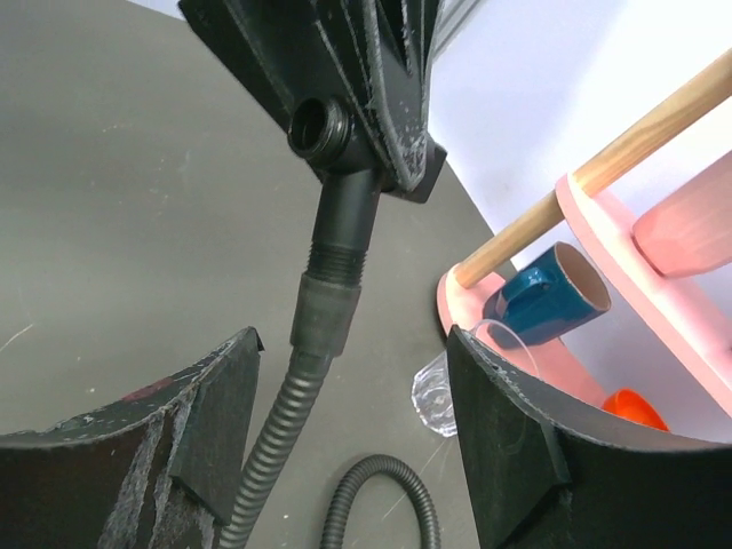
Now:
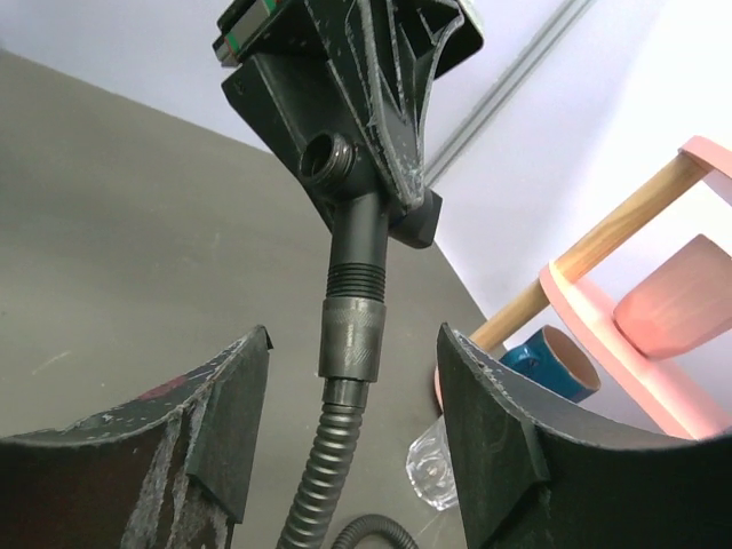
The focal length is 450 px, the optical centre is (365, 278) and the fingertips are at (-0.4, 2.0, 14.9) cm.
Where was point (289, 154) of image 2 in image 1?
[275, 109]
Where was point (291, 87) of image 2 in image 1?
[265, 22]
